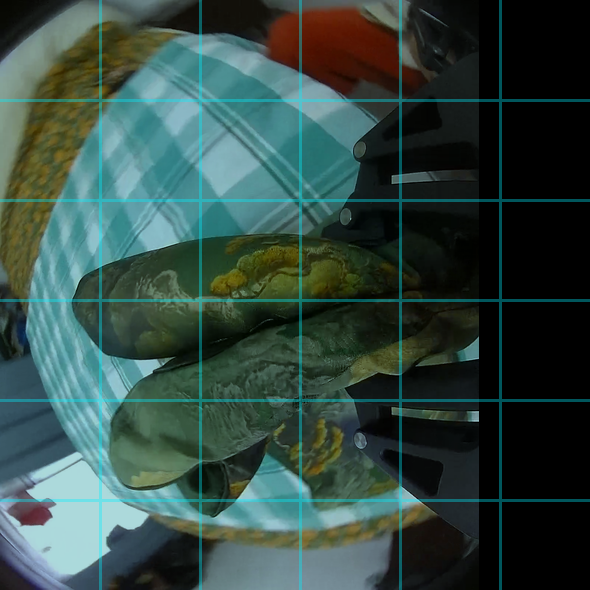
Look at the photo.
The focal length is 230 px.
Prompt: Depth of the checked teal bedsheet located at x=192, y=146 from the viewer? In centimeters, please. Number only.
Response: 31.2

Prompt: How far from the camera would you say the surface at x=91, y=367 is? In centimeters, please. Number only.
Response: 53.1

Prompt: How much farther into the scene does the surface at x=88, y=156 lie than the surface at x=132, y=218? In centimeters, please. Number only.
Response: 6.8

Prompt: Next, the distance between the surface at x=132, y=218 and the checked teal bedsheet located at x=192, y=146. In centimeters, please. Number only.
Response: 18.5

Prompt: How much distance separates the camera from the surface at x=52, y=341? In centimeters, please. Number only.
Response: 70.2

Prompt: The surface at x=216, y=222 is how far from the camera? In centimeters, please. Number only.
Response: 31.5

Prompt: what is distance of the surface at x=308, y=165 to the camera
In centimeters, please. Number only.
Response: 25.2

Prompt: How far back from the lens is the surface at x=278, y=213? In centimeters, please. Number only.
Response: 27.7

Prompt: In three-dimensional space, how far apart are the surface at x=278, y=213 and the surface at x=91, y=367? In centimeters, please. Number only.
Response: 64.3

